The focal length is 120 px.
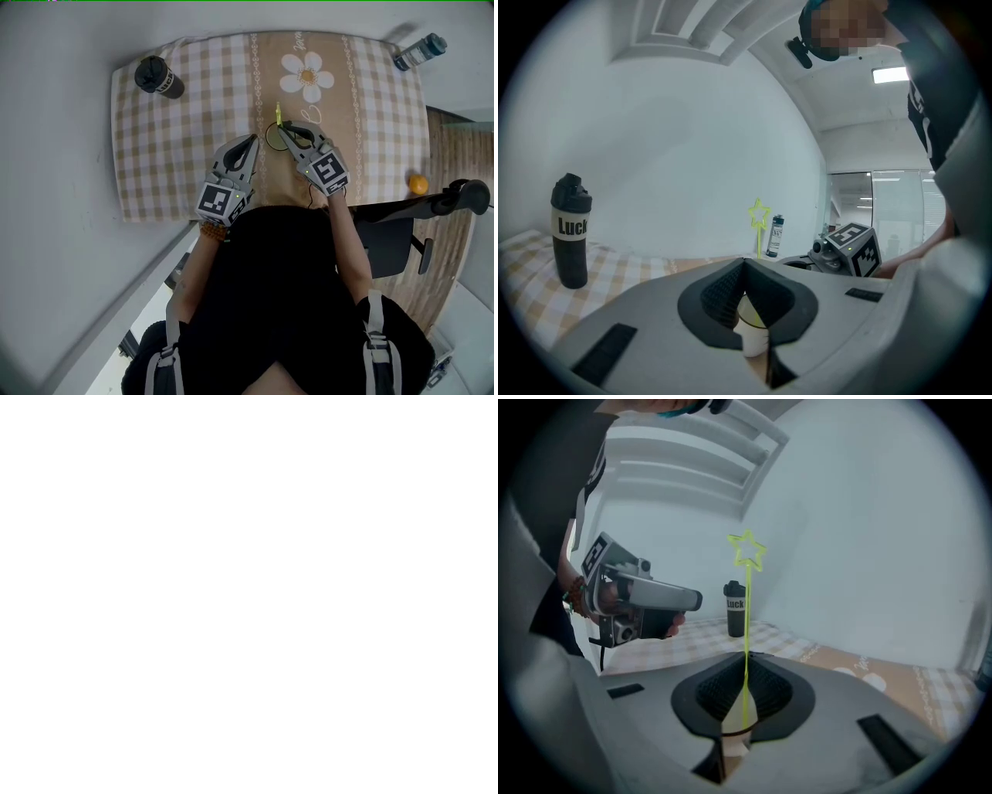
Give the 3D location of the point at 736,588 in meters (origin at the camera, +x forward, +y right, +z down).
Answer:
(0.422, -0.033, -0.022)

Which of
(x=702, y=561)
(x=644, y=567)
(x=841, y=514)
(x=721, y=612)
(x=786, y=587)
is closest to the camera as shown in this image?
(x=644, y=567)

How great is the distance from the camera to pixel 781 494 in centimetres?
48.2

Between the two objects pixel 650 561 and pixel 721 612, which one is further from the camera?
pixel 721 612

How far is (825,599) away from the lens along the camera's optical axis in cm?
35.8

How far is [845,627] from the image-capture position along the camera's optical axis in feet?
0.980

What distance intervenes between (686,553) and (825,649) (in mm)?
819

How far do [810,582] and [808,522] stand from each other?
0.243 metres

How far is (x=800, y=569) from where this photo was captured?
0.438 meters

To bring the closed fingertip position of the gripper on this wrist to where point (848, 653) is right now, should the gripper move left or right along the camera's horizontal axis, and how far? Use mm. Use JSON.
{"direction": "right", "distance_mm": 327}

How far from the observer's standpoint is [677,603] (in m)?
0.112

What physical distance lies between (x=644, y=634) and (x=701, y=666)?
0.141 meters

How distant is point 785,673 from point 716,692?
0.149ft

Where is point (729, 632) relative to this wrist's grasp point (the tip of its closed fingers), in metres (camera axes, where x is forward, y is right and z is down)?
(0.347, -0.060, 0.097)

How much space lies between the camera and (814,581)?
0.394 meters

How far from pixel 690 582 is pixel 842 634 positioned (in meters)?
0.766

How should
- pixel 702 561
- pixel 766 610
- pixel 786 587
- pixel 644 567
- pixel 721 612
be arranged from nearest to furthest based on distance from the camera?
1. pixel 644 567
2. pixel 786 587
3. pixel 766 610
4. pixel 702 561
5. pixel 721 612

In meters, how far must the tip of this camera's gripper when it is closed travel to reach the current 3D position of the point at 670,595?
0.089

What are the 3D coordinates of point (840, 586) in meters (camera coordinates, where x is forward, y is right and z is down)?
(0.317, 0.305, -0.027)

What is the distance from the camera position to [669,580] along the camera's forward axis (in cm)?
59.9

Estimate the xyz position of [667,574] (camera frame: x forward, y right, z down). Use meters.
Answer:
(0.591, -0.450, -0.119)

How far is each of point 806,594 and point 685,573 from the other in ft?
2.125

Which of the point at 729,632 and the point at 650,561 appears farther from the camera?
the point at 650,561

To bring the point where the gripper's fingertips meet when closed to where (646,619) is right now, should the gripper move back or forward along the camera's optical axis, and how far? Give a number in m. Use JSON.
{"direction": "forward", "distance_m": 0.028}

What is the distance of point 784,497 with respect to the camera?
46.9cm

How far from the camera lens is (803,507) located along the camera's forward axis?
1.311ft

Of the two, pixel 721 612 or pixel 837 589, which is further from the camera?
pixel 721 612
